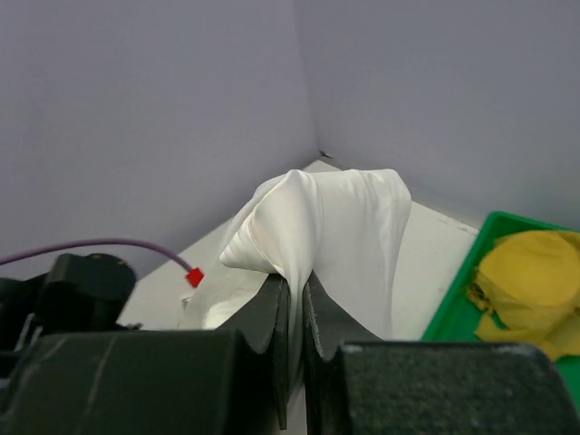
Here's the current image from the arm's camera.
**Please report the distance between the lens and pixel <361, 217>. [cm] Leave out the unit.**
16.1

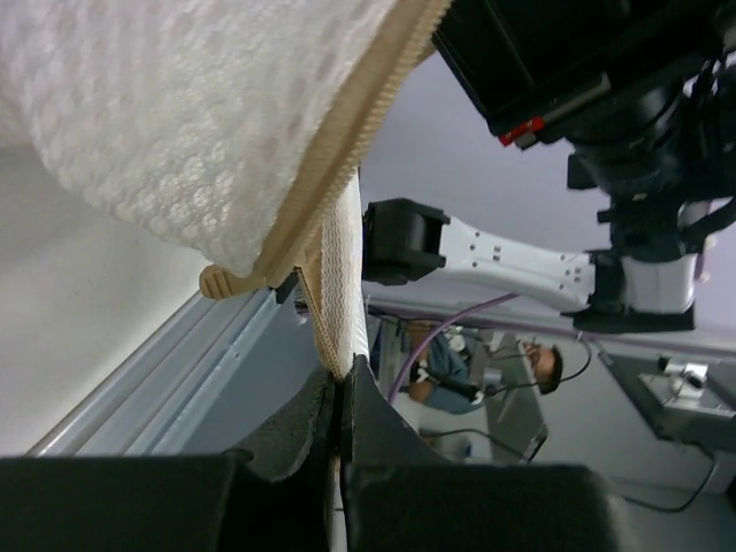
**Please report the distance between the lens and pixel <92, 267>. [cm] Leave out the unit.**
21.3

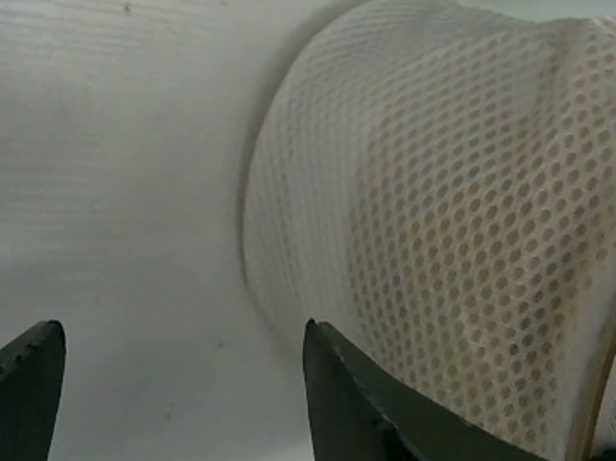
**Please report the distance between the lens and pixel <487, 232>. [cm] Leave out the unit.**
18.8

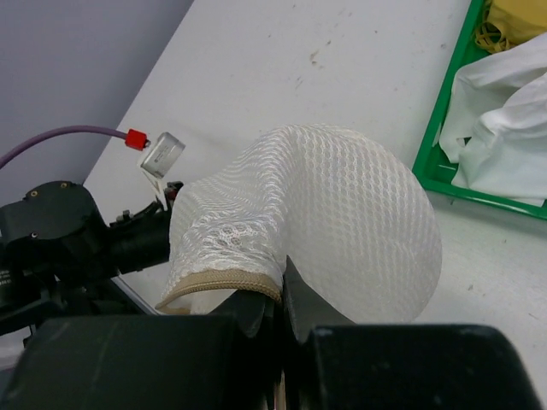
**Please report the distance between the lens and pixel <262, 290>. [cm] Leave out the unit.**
9.6

